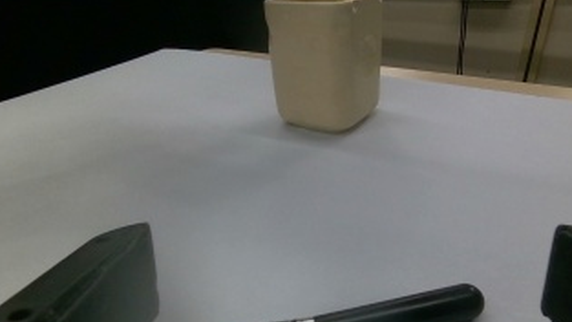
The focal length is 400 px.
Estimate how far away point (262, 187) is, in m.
0.297
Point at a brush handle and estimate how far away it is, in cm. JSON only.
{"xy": [408, 315], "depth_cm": 17.6}
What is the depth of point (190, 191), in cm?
30.2
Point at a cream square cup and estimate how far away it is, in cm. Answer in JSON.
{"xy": [324, 22], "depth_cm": 30.1}
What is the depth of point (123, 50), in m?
1.237
